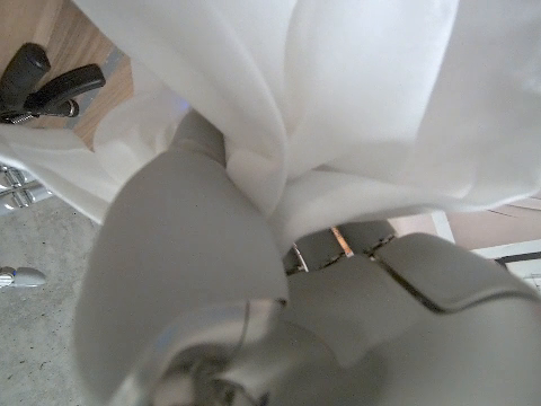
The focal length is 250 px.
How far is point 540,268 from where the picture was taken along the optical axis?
1.180 ft

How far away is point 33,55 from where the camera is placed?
226 millimetres

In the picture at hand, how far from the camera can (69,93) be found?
289mm

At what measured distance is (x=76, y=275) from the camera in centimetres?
67.9

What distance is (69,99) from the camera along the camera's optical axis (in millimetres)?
323

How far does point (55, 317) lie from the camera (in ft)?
2.051

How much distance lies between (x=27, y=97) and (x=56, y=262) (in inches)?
22.31

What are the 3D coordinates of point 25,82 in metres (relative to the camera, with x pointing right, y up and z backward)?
(-0.247, 0.111, -0.241)

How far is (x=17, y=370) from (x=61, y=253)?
264 mm

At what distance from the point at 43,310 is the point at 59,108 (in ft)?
1.876

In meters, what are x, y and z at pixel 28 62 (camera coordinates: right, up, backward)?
(-0.228, 0.122, -0.227)

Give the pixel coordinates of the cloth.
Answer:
[353,91]

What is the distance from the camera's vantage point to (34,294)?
1.998 feet

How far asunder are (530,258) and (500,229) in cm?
4.9

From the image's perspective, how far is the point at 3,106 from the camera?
26.8 centimetres
